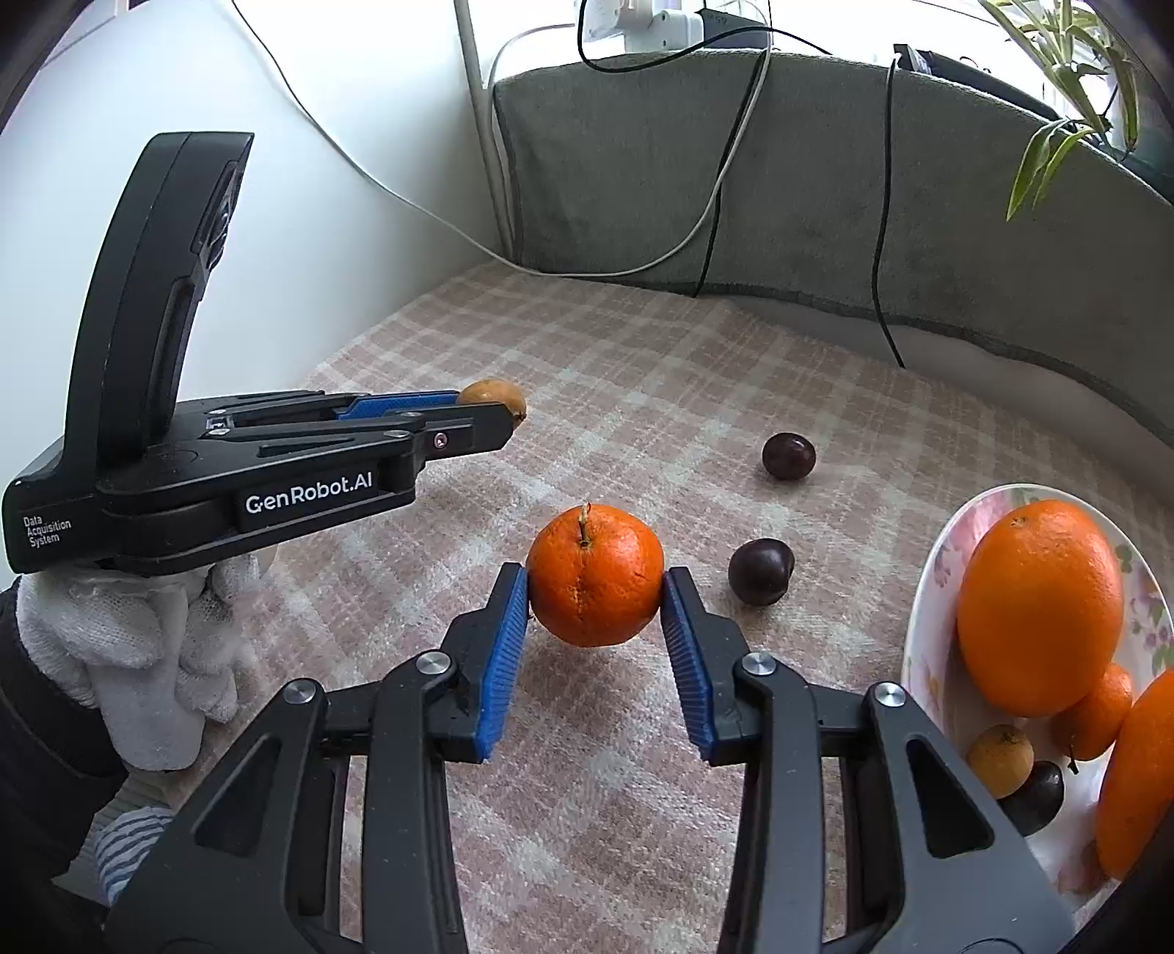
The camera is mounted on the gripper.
Prompt: How much jaw opening does the stemmed orange require?
Response: 0.036 m

Prompt: Let me know the depth of the floral bowl.
Response: 0.118 m

